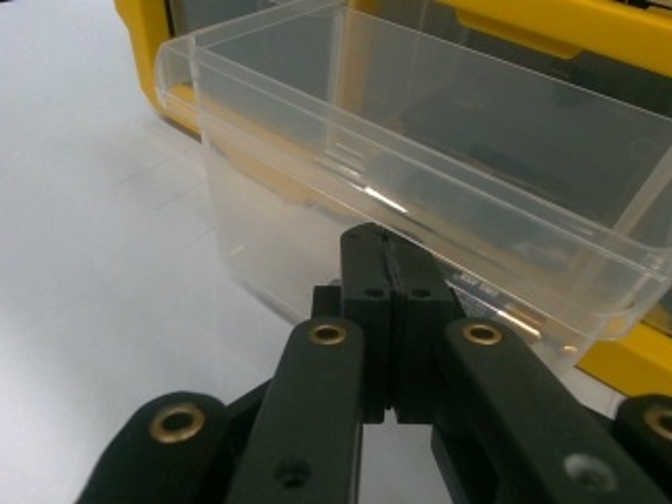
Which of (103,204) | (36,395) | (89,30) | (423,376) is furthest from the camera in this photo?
(89,30)

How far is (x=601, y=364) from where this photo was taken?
0.171 meters

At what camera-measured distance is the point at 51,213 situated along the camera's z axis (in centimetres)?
21.5

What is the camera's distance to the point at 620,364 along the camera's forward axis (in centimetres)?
16.6

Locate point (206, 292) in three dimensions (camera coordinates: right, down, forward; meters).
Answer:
(-0.054, 0.017, 0.191)

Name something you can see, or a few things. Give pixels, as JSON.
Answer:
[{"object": "drawer", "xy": [423, 200]}]

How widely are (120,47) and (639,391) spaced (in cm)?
38.0

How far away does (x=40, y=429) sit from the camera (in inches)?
5.80

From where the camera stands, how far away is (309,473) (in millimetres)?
48

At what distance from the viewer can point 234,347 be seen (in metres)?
0.174

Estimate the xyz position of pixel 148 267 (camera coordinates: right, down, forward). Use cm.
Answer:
(-8.1, 0.7, 19.7)

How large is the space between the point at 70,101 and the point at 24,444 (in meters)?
0.216

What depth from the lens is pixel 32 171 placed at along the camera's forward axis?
23.4cm

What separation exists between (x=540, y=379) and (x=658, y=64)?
10.6cm

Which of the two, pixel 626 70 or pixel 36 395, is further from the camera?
pixel 36 395

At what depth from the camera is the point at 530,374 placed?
0.061 metres

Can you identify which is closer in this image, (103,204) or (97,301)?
(97,301)
